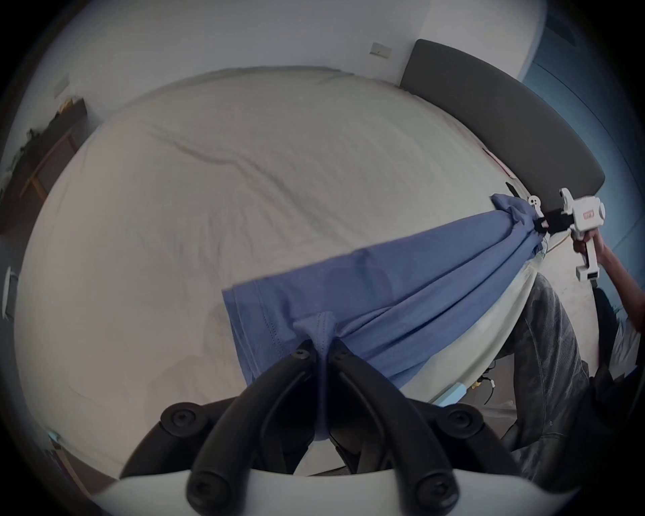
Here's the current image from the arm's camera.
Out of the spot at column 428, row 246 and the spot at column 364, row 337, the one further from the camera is the spot at column 428, row 246.
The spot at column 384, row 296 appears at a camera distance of 0.16m.
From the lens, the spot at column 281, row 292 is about 0.15m away.
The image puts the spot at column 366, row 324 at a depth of 0.15m.
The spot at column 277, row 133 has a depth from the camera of 0.27m.
